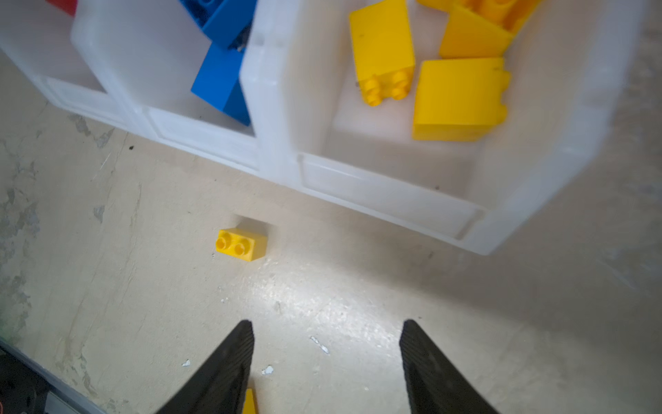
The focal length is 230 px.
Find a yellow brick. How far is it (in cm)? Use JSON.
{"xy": [240, 243], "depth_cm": 16.8}
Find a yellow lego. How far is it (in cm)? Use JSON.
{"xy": [382, 45], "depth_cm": 13.0}
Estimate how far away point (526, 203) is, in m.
0.089
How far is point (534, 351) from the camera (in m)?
0.138
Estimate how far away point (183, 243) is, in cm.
21.2
